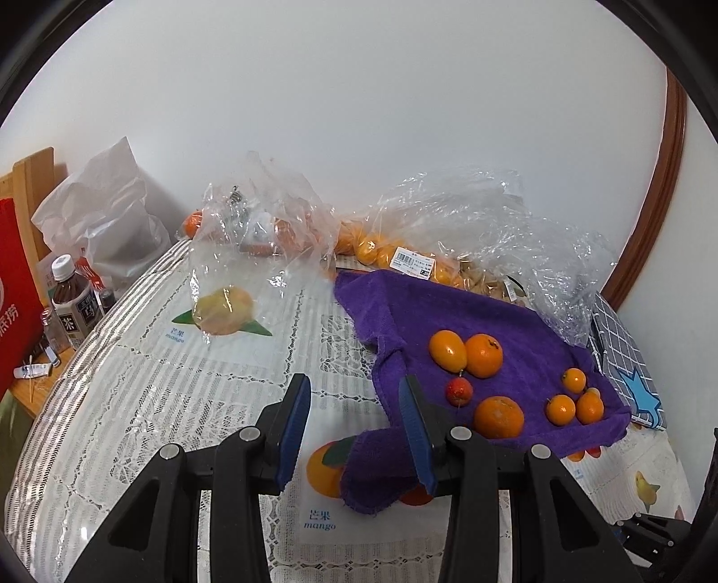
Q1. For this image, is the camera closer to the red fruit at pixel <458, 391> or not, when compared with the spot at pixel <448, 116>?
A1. yes

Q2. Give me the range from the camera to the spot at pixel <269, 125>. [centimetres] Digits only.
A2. 34

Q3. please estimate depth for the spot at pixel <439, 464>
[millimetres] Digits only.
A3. 71

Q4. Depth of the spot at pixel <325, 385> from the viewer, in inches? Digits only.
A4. 8

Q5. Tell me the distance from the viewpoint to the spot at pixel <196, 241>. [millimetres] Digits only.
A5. 217

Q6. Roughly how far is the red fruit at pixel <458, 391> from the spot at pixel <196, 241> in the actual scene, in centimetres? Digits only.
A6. 26

